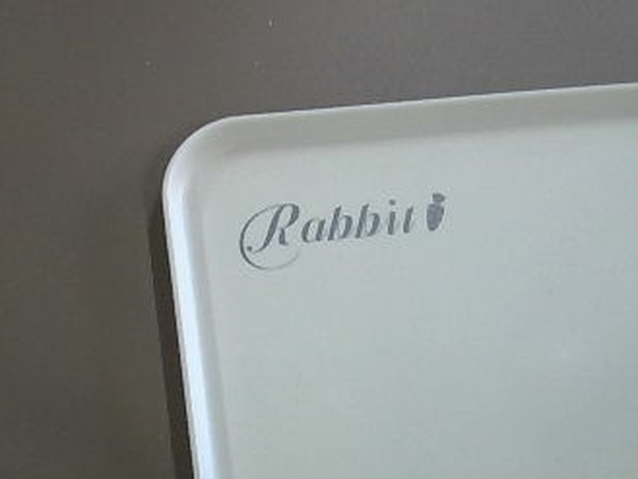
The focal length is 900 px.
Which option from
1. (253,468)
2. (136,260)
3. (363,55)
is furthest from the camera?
(363,55)

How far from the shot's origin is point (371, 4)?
0.414 metres

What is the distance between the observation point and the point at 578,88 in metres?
0.405

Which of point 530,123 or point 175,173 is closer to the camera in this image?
point 175,173

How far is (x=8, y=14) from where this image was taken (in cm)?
38.4

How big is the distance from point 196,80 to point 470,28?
0.406ft

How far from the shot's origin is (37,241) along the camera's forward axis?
35.2 cm

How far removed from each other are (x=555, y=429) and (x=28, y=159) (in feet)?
0.776

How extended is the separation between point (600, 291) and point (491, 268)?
0.045 meters

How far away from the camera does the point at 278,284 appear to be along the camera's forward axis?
1.185 feet

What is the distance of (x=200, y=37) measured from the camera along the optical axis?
0.395 metres

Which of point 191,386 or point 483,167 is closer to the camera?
point 191,386

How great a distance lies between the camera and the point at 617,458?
0.359m

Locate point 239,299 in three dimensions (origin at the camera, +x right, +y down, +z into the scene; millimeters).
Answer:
(-31, 24, 356)

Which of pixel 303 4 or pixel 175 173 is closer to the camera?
pixel 175 173

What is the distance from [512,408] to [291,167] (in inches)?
5.16

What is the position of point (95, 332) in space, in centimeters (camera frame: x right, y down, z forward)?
(-8.7, 3.6, 34.4)

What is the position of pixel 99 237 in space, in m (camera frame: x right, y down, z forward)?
(-0.088, -0.001, 0.357)

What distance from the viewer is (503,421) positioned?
0.357m

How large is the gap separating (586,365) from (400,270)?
83 mm

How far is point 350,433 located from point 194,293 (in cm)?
8.1

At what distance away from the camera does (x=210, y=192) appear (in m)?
0.369

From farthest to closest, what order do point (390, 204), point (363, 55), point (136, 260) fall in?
point (363, 55) > point (390, 204) > point (136, 260)
